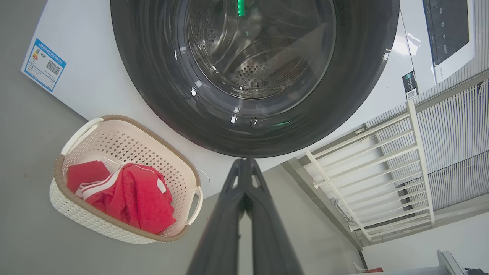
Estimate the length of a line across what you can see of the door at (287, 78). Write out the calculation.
Real size ≈ 47.7 cm
Edges: (130, 78), (378, 78)
Size in pixels = 378 − 130 = 248 px
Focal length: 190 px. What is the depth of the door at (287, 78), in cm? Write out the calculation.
Depth = focal length × real size / size in pixels = 190 × 47.7 / 248 = 36.5 cm
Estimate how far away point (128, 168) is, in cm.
42.0
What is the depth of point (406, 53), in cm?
35.2
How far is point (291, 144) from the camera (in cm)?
45.3
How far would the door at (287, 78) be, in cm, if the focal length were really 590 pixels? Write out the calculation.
Depth = focal length × real size / size in pixels = 590 × 47.7 / 248 = 113.5 cm
